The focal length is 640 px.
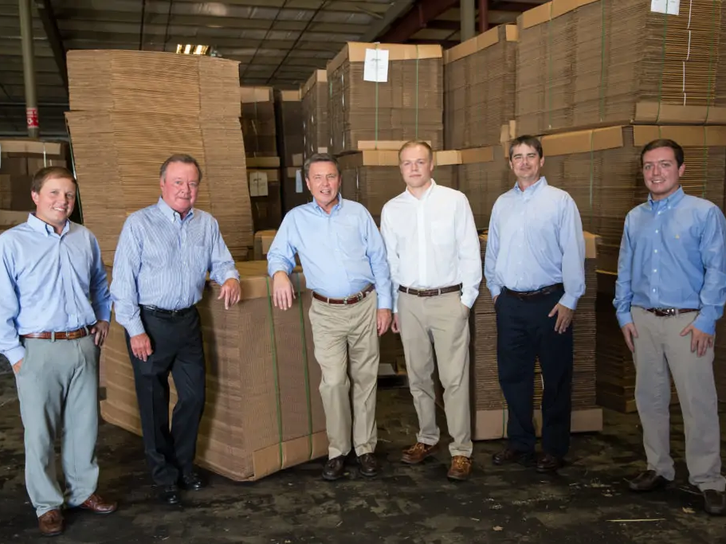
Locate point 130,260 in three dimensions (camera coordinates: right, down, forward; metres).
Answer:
(-1.18, -0.06, 3.27)

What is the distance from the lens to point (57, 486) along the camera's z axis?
10.6 ft

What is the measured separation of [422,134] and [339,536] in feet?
11.8

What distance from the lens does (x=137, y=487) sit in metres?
3.69

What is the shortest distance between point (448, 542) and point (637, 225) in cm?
188

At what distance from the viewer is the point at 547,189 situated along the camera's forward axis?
142 inches

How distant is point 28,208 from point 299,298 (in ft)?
19.4

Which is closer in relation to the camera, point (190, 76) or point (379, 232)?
point (379, 232)

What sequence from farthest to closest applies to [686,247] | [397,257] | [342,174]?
[342,174]
[397,257]
[686,247]

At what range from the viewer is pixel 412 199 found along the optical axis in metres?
3.68

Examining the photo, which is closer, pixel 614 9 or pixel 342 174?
pixel 614 9

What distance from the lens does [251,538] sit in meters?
3.07

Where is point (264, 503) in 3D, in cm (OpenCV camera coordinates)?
(-52, 124, 345)

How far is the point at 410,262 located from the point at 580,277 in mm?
932

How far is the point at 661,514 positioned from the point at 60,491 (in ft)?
9.76

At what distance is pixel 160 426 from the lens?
3476 mm

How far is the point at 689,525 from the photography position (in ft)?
10.1

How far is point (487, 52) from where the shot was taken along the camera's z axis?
5383 mm

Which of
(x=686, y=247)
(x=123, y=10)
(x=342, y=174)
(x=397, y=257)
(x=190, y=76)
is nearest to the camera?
(x=686, y=247)

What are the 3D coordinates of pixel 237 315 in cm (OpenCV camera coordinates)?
(-70, 24, 361)

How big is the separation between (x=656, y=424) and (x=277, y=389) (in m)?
2.10

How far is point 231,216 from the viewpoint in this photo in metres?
4.92

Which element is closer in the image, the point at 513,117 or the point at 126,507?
the point at 126,507
